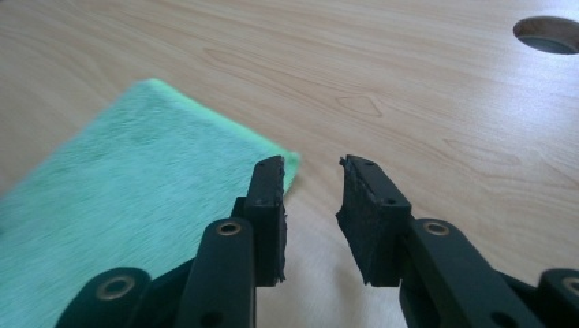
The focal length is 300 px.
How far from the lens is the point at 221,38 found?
0.252 metres

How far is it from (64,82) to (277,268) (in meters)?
0.254

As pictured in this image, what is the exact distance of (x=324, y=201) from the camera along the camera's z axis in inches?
5.86

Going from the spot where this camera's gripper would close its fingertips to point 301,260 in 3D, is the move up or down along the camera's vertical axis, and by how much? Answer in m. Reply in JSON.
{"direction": "down", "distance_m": 0.037}

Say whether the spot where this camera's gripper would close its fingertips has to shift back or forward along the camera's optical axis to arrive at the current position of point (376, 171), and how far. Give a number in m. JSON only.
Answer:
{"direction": "back", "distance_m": 0.021}

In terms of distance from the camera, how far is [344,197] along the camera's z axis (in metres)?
0.109

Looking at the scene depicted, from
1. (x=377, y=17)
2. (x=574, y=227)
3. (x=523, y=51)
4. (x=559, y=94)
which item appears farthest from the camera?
(x=377, y=17)

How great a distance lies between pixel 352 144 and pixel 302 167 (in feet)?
0.106

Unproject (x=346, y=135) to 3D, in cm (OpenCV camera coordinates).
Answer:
(3.3, -1.6, 17.3)

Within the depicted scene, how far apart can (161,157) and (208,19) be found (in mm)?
164

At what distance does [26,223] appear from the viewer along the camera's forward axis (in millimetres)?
159

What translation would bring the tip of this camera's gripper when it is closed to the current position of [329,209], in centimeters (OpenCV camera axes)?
(1.1, 1.6, 3.3)

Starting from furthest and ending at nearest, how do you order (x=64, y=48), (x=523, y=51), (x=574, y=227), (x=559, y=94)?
(x=64, y=48), (x=523, y=51), (x=559, y=94), (x=574, y=227)

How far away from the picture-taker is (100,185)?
17.0 cm

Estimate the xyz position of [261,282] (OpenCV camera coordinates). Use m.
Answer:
(-0.008, 0.033, 0.081)

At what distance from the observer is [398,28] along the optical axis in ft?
0.774

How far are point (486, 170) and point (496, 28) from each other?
0.459ft

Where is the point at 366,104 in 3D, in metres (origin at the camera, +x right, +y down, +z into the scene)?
(0.049, -0.037, 0.187)

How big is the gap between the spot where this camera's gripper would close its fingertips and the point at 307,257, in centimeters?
4.1

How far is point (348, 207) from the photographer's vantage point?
0.330 ft

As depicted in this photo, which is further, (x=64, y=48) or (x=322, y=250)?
(x=64, y=48)

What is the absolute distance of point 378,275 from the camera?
0.081m

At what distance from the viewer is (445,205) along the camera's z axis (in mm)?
141

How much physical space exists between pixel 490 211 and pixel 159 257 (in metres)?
0.157

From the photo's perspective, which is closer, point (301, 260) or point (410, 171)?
point (301, 260)

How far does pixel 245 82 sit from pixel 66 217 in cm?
13.5
